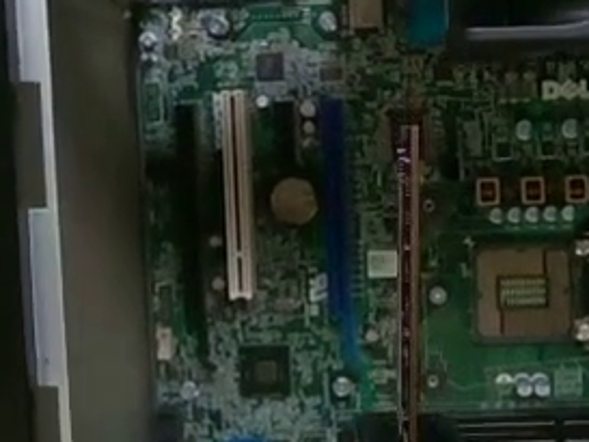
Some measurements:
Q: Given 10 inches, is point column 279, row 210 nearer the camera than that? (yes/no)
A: no
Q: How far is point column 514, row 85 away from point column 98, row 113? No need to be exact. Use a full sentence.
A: A straight line from point column 514, row 85 to point column 98, row 113 would be 7 inches long.
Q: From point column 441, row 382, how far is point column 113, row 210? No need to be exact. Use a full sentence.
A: The distance separating point column 441, row 382 and point column 113, row 210 is roughly 6 inches.
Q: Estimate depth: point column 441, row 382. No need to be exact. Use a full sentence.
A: The z-distance from the camera to point column 441, row 382 is 14 inches.
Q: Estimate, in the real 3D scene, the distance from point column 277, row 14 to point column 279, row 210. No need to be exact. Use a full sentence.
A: The vector from point column 277, row 14 to point column 279, row 210 has a length of 3 inches.
